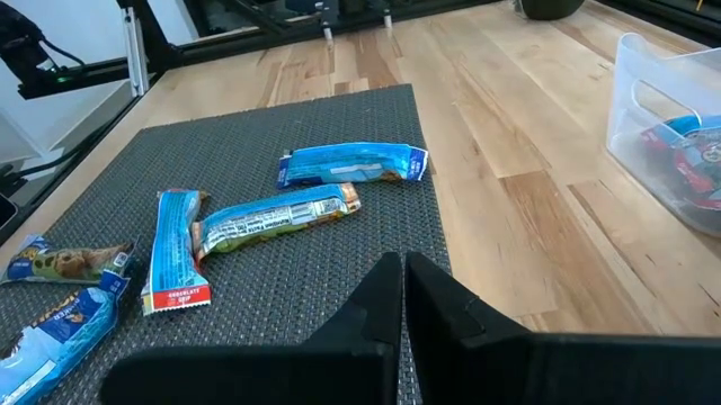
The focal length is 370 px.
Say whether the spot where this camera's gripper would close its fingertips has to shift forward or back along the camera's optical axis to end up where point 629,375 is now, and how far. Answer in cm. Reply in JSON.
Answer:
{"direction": "back", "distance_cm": 7.4}

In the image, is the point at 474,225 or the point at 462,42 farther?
the point at 462,42

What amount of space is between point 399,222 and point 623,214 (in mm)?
148

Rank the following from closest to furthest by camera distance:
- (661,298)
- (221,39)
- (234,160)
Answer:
(661,298), (234,160), (221,39)

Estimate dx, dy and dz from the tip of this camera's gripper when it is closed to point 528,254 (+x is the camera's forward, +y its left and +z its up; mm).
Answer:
(119, -91, -13)

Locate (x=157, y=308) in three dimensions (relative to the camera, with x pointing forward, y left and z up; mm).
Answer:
(229, 132, -66)

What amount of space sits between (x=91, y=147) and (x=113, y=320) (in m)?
0.342

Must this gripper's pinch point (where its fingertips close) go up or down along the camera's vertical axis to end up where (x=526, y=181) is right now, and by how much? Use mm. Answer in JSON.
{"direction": "up", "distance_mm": 36}

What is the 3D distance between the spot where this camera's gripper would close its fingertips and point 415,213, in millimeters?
167

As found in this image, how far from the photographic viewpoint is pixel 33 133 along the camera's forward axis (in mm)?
2312

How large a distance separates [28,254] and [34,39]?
0.621 metres

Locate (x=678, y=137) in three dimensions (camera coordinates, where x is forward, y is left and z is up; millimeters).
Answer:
(220, -189, 41)

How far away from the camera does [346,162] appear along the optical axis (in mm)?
300

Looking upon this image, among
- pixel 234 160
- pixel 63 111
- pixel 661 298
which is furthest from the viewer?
pixel 63 111

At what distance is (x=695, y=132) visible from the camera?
0.809ft

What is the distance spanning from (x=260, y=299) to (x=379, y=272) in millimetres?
171

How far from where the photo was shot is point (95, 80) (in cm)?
70.1

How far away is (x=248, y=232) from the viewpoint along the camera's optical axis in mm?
265

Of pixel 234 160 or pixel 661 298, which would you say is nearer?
pixel 661 298

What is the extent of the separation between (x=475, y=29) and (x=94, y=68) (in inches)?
28.43

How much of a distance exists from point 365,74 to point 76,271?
1.278 ft

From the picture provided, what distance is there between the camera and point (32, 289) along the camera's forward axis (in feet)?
0.921

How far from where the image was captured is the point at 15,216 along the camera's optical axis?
1.213 ft

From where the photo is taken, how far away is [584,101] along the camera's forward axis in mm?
351

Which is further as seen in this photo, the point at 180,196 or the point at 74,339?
the point at 180,196

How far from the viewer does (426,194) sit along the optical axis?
0.289 metres

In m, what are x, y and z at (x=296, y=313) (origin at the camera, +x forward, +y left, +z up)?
(0.225, 0.043, -0.067)
